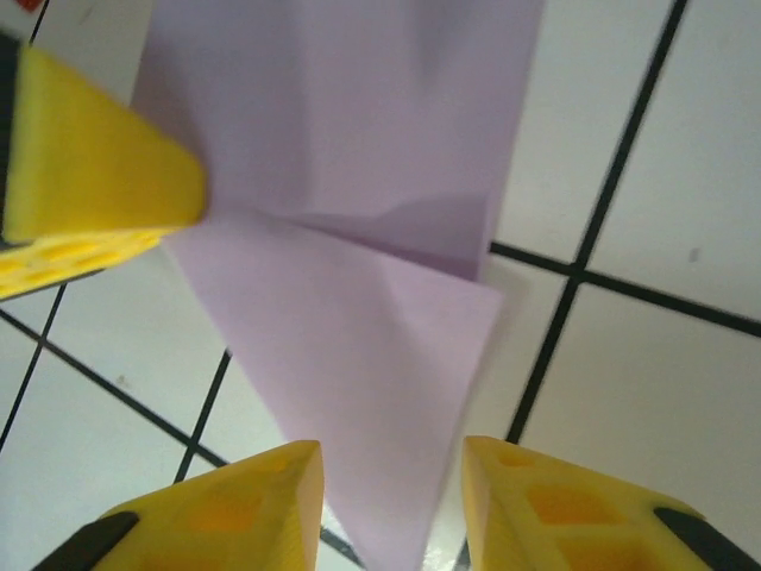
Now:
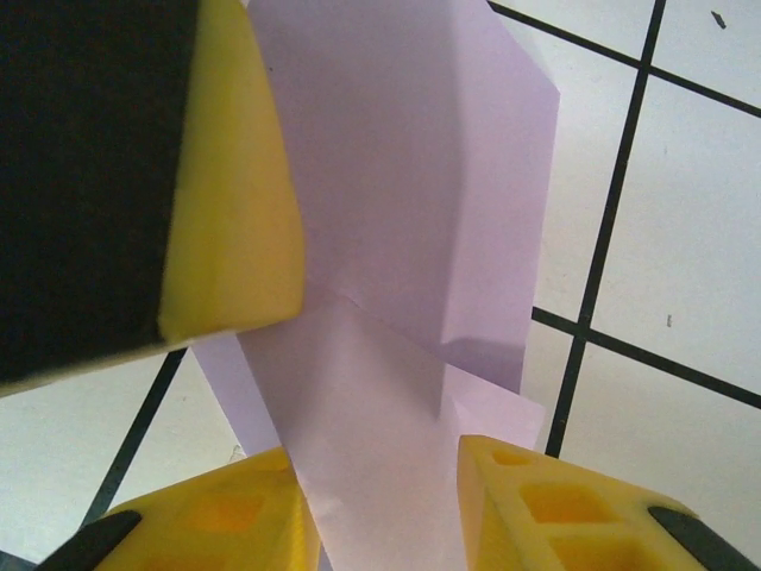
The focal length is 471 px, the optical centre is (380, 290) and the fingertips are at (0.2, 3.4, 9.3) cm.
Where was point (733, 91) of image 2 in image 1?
out of view
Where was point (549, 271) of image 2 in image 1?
[543, 212]
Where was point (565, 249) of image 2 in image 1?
[563, 186]
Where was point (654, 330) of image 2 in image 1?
[673, 266]
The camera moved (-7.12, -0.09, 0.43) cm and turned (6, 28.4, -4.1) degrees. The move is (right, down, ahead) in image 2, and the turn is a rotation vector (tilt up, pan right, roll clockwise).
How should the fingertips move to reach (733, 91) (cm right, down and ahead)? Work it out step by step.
In image 1: out of view, so can't triangulate
Depth ≈ 16.4 cm
Right of the camera = (x − centre x) × depth / focal length = (733 − 380) × 16.4 / 471 = 12.3 cm
Down from the camera = (y − centre y) × depth / focal length = (91 − 290) × 16.4 / 471 = -6.9 cm
Offset = (right, down, depth) − fingertips = (12.3, -6.9, 16.4) − (0.2, 3.4, 9.3) = (12.1, -10.3, 7.1) cm
Between the fingers? no
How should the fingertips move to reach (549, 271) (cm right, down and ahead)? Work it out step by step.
In image 1: (543, 212)
Lens distortion: small
With the camera's turn undone = (543, 212) rotated by (-6, -28.4, 4.1) degrees = (305, 268)
Parallax in x = 305 − 549 = -244 px
Pixels from centre = 305 − 380 = -75 px
Depth = (focal length × move right − pixels from centre × move ahead) / parallax = (471 × (-7.12) − (-75) × 0.43) / (-244) = (-3353.52 − (-32.25)) / (-244) = -3321.27 / (-244) = 13.6 cm
Right of the camera = (x − centre x) × depth / focal length = (549 − 380) × 13.6 / 471 = 4.9 cm
Down from the camera = (y − centre y) × depth / focal length = (271 − 290) × 13.6 / 471 = -0.5 cm
Offset = (right, down, depth) − fingertips = (4.9, -0.5, 13.6) − (0.2, 3.4, 9.3) = (4.7, -3.9, 4.3) cm
Between the fingers? no
